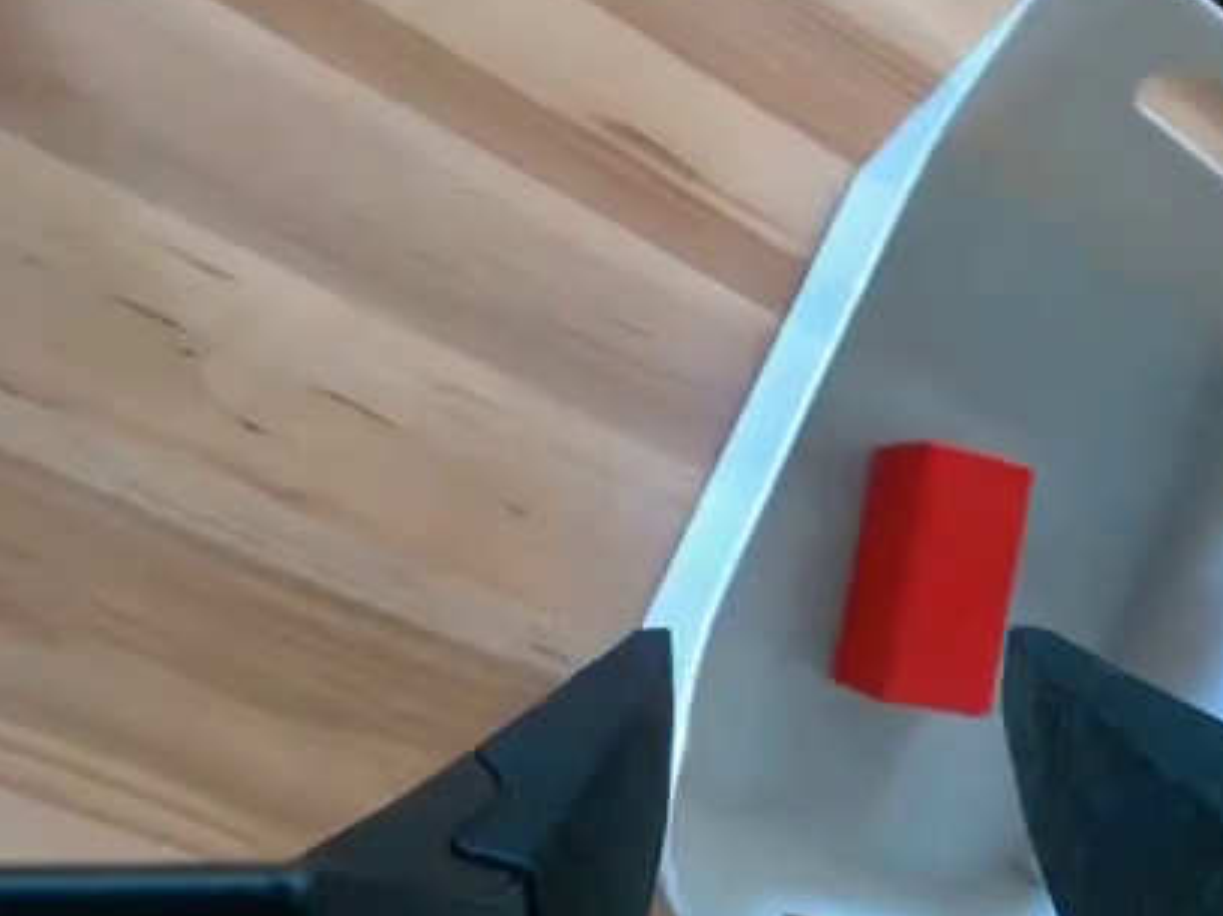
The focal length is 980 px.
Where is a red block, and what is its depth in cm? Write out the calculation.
Pixel: (942, 518)
Endpoints: (909, 705), (957, 448)
Apparent span = sqrt((957 - 909)^2 + (705 - 448)^2) = 261 px
Actual span: about 6.0 cm
Depth = focal length * actual span / apparent span = 980 * 6.0 / 261 = 22.5 cm
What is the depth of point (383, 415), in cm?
21.5
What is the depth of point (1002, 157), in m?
0.240
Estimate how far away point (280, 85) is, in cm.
20.7
